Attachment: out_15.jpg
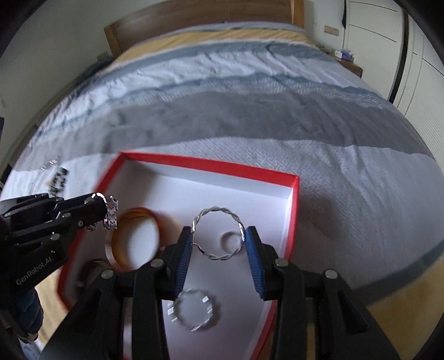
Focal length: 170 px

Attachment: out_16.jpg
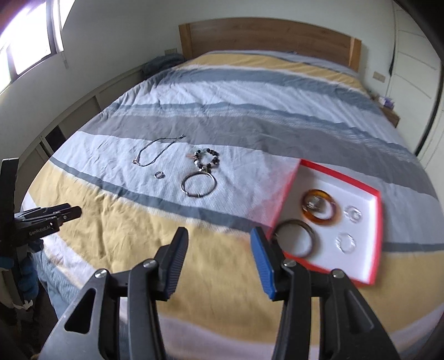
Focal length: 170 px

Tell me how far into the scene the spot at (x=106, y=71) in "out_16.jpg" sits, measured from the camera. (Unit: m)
1.055 m
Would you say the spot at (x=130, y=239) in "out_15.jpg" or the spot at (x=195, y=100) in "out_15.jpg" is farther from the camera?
The spot at (x=195, y=100) in "out_15.jpg"
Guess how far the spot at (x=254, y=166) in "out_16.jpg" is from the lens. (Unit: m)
0.359 m
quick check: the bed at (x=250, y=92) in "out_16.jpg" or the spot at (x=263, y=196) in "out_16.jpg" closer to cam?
The spot at (x=263, y=196) in "out_16.jpg"
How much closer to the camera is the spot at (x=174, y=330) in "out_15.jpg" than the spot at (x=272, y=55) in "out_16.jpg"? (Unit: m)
0.909 m
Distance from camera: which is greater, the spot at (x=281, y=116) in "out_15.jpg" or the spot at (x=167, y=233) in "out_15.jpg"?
The spot at (x=281, y=116) in "out_15.jpg"
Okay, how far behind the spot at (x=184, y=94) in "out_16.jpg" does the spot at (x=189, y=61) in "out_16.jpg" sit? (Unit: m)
0.487 m
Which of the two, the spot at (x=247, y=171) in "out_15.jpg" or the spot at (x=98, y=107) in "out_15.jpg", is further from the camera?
The spot at (x=98, y=107) in "out_15.jpg"
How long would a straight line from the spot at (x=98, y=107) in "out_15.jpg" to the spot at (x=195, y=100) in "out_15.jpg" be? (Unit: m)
0.366 m
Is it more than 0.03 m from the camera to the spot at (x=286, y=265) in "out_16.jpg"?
Yes
